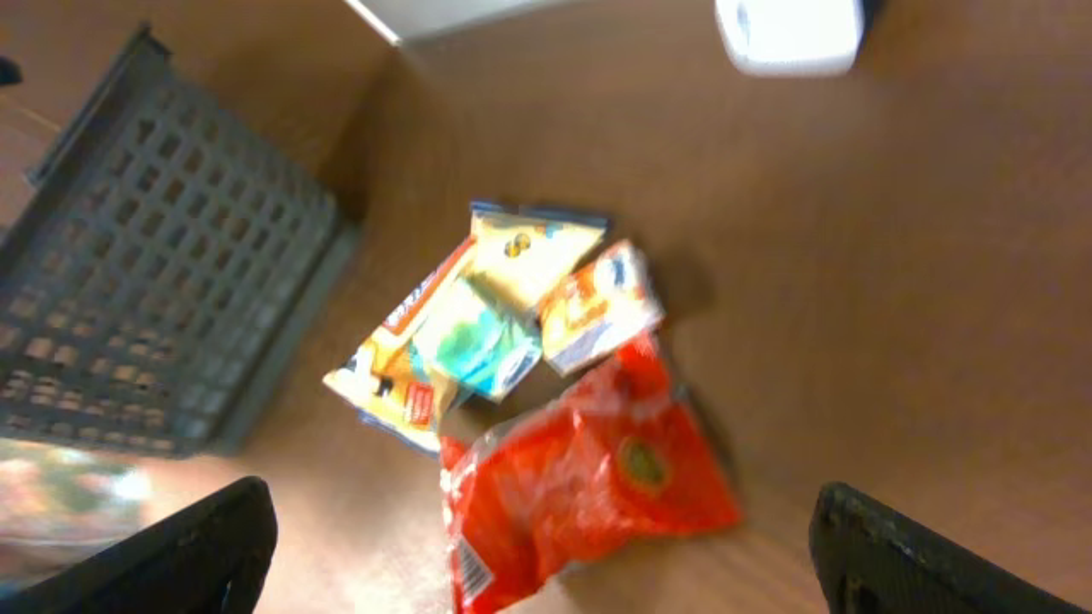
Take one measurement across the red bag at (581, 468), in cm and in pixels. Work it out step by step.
Physical span: about 13.4 cm
Edges: (446, 518), (696, 427)
Apparent span = sqrt((696 - 446)^2 + (518 - 427)^2) = 266 px
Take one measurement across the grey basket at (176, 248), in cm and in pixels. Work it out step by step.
Physical span: about 35.3 cm
Edges: (58, 442), (240, 124)
Apparent span = sqrt((240 - 58)^2 + (442 - 124)^2) = 366 px
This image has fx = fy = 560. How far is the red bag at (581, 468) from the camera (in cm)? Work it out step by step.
Distance from the camera = focal length * physical span / apparent span = 560 * 13.4 / 266 = 28.2 cm
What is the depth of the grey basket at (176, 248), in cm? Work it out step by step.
Distance from the camera = focal length * physical span / apparent span = 560 * 35.3 / 366 = 54.0 cm
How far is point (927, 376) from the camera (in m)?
0.230
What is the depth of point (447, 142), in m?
0.655
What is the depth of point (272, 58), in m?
0.904
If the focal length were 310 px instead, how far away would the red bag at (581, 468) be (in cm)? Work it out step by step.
Distance from the camera = focal length * physical span / apparent span = 310 * 13.4 / 266 = 15.6 cm
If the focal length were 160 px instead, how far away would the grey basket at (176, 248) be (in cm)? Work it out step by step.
Distance from the camera = focal length * physical span / apparent span = 160 * 35.3 / 366 = 15.4 cm
